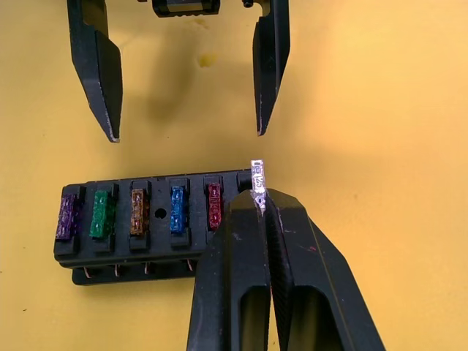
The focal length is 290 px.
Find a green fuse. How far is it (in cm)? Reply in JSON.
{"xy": [101, 229], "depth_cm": 11.3}
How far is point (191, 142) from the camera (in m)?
0.162
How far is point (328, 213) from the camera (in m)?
0.147
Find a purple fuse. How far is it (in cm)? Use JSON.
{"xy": [63, 233], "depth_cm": 11.2}
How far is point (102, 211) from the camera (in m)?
0.116
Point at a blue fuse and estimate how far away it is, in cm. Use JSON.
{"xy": [178, 193], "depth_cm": 11.7}
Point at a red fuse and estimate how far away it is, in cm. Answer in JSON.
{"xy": [215, 201], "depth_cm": 11.6}
